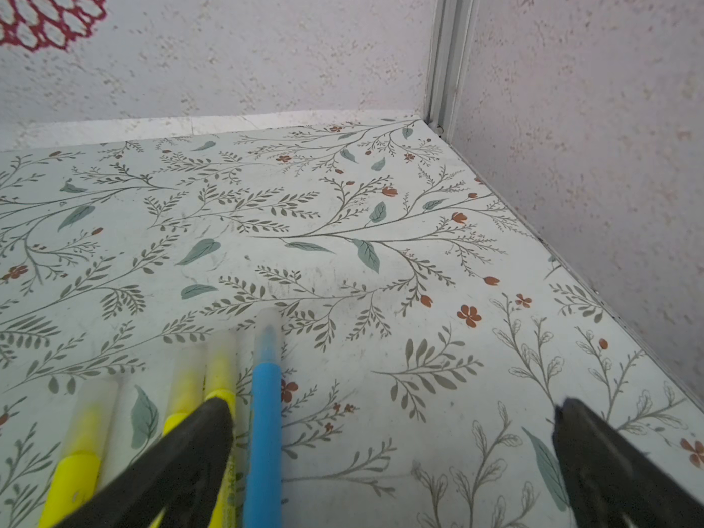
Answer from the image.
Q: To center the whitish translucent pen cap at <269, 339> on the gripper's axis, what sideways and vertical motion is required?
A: left by 0.079 metres, down by 0.064 metres
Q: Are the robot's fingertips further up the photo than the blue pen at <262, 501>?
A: yes
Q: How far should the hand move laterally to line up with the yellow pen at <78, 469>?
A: left by 0.140 metres
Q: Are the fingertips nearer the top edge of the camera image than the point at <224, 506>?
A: yes
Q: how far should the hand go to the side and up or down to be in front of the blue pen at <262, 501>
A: left by 0.057 metres, down by 0.075 metres
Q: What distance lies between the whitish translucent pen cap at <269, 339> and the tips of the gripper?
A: 0.139 metres
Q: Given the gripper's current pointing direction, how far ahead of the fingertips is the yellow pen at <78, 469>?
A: 0.025 metres
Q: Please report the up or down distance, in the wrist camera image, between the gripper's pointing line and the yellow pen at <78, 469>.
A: down by 0.067 metres
